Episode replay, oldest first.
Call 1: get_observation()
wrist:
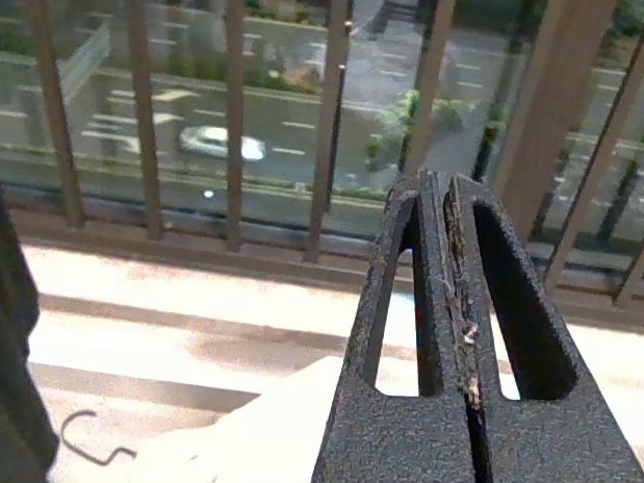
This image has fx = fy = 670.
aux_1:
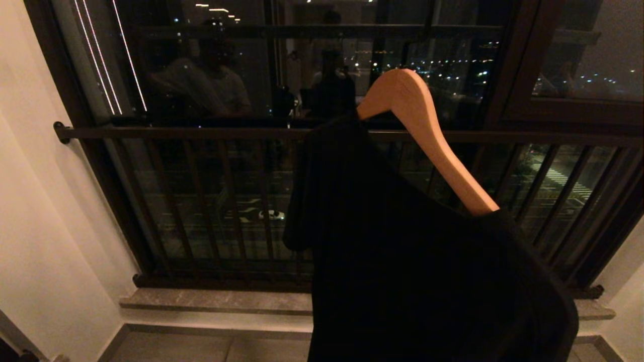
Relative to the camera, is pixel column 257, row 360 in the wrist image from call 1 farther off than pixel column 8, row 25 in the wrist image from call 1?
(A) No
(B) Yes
B

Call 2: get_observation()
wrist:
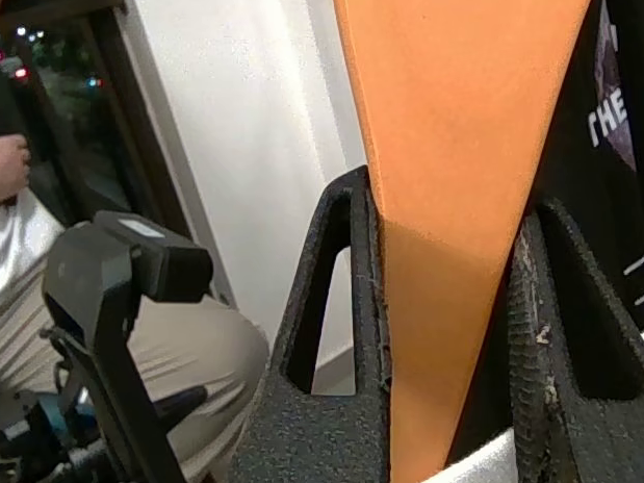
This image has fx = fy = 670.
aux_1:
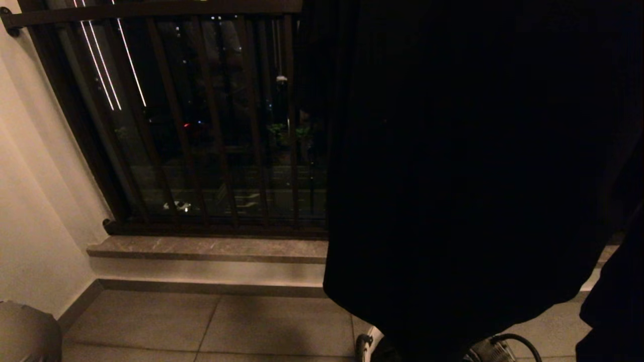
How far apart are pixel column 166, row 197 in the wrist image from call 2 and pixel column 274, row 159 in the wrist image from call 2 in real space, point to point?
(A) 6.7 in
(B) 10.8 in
B

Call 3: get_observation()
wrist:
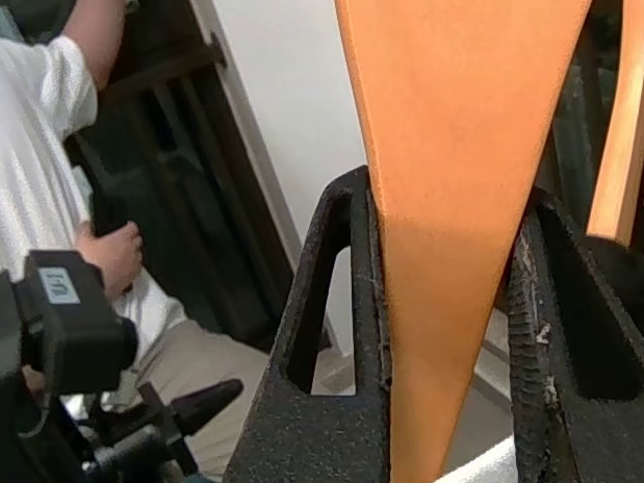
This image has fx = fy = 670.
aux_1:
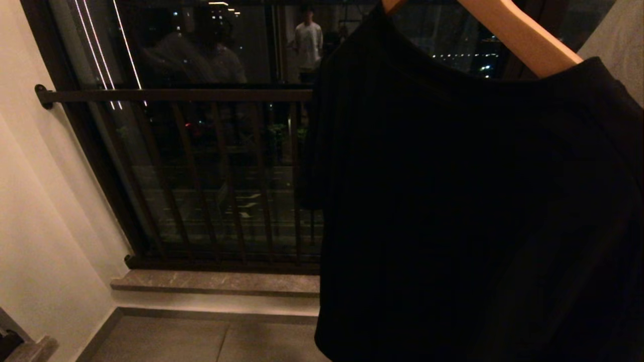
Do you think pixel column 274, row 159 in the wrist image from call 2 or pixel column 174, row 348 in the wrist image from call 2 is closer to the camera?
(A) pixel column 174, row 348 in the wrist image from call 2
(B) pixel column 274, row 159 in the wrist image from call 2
A

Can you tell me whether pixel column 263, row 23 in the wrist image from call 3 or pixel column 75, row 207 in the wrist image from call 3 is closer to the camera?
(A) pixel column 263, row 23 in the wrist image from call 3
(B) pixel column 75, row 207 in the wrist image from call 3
B

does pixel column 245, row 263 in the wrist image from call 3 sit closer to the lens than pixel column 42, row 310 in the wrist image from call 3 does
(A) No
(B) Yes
A

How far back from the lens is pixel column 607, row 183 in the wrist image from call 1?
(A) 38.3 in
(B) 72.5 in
A

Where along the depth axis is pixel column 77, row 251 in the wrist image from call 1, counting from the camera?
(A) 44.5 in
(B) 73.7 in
A

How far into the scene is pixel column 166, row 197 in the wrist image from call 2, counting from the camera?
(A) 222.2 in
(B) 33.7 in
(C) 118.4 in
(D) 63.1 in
D

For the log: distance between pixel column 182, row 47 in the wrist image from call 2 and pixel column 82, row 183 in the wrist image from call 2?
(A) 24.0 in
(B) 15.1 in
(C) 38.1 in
B

